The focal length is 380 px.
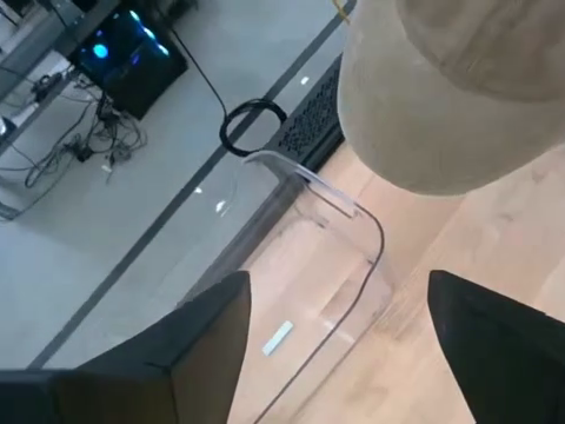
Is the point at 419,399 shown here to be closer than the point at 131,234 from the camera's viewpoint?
Yes

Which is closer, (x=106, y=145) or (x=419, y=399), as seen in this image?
(x=419, y=399)

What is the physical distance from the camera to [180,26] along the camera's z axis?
8.270 ft

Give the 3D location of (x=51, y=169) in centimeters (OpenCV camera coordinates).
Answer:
(-137.6, -25.6, 232.3)

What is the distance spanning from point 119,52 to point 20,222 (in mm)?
1093

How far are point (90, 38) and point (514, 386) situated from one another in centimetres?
227.5

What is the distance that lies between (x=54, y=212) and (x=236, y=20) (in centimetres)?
149.6

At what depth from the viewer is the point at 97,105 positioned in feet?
7.487

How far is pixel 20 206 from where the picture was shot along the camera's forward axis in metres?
2.259

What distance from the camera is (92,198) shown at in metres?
2.008

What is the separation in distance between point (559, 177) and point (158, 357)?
0.387 metres

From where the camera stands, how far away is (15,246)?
2087 mm

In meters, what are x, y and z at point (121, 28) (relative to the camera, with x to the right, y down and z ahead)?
(-0.820, -0.936, 1.983)

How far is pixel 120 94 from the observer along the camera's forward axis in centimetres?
209.8

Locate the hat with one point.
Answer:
[473,95]

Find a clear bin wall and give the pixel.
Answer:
(350, 254)

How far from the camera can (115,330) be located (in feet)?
5.005

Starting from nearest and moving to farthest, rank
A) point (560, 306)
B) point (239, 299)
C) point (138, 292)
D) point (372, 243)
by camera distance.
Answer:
point (239, 299), point (560, 306), point (372, 243), point (138, 292)

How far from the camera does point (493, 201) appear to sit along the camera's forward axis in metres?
0.346
